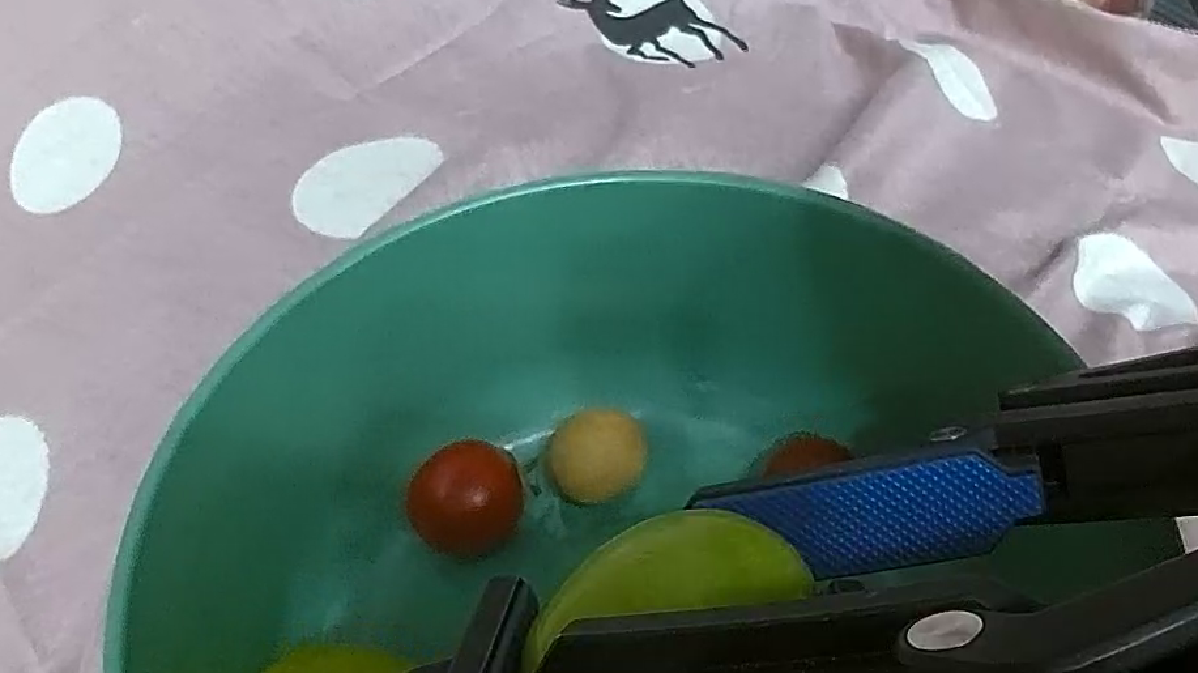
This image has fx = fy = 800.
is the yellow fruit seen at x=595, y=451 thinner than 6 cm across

Yes

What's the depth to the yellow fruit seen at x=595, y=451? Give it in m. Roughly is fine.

0.21 m

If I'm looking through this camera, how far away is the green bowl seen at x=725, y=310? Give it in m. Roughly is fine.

0.21 m

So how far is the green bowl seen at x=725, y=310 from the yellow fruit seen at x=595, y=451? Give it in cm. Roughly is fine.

5 cm

